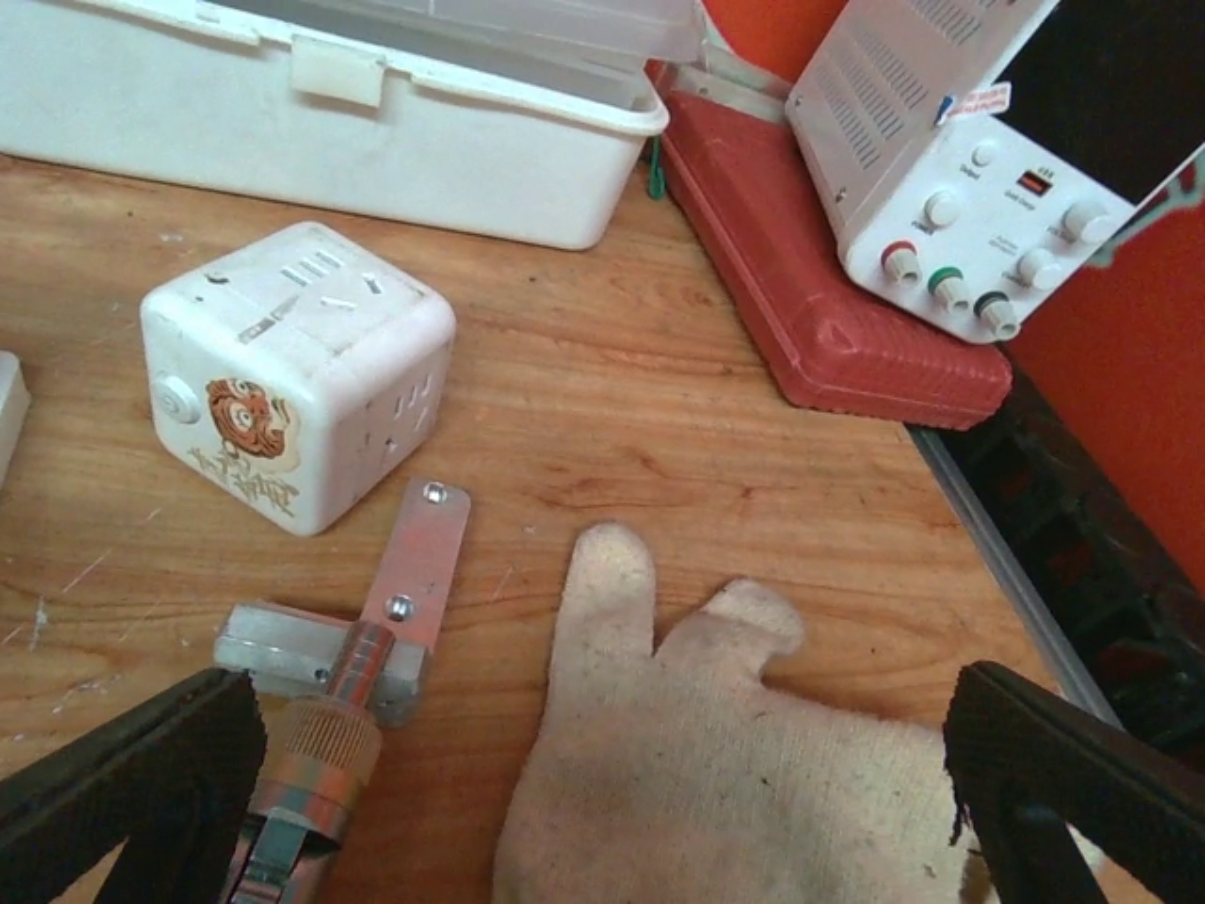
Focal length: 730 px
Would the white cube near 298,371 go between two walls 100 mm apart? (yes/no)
Yes
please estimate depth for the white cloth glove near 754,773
164 mm or so.
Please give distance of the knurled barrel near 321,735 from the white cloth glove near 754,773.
About 94 mm, straight-line.
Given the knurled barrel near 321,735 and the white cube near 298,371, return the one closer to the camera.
The knurled barrel is closer to the camera.
